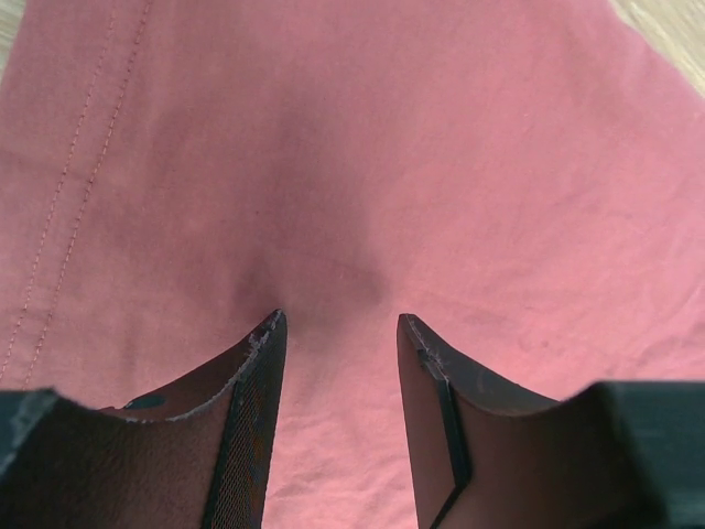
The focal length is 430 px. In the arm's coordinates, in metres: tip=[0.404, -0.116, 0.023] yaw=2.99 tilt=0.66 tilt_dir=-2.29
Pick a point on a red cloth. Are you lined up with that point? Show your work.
Red cloth: pixel (478, 165)
Spot straight below the gripper: (333, 308)
Error right in the image ≈ 0.058 m
Error up in the image ≈ 0.049 m
Image right, in the arm's axes = (cos(yaw), sin(yaw)) = (cos(2.99), sin(2.99)) = (-0.989, 0.151)
Image up, in the arm's axes = (-sin(yaw), cos(yaw)) = (-0.151, -0.989)
Move = error right * image right + error up * image up = 0.058 * (-0.989, 0.151) + 0.049 * (-0.151, -0.989) = (-0.065, -0.040) m
Goal = tip + move = (0.404, -0.116) + (-0.065, -0.040) = (0.339, -0.156) m
Length of the move = sqrt((-0.065)^2 + (-0.040)^2) = 0.076 m
Lined up (within 0.02 m)? 0.076 >= 0.02, so no
